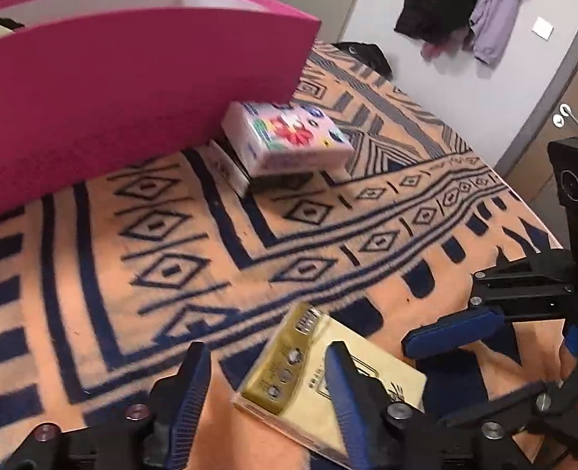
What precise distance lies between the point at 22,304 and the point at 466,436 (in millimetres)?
183

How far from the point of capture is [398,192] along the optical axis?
280 mm

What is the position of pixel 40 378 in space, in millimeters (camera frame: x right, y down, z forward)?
(-106, 58, 97)

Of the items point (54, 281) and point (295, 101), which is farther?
point (295, 101)

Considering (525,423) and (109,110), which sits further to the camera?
(109,110)

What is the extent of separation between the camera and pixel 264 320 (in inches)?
6.13

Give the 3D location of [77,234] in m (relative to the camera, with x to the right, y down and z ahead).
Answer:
(-0.115, -0.003, 0.151)

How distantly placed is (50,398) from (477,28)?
1627 mm

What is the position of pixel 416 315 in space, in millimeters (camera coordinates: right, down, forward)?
(81, 49, 189)

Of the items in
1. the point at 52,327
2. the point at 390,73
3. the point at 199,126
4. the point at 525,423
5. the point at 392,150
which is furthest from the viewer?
the point at 390,73

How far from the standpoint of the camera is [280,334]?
12.5 centimetres

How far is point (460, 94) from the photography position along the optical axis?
1.32 metres

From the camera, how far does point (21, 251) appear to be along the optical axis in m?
0.13

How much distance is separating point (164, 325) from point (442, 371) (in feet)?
0.52

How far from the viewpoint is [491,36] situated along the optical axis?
100.8cm

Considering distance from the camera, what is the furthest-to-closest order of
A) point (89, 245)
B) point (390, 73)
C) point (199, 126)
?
point (390, 73), point (199, 126), point (89, 245)

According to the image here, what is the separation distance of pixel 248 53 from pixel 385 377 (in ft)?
0.68

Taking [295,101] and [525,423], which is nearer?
[525,423]

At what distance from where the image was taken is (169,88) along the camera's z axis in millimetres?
174

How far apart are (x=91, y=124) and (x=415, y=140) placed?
0.36 meters

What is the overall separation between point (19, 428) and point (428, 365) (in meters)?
0.21

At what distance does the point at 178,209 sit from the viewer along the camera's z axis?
0.18 meters

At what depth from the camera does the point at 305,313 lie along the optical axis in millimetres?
135
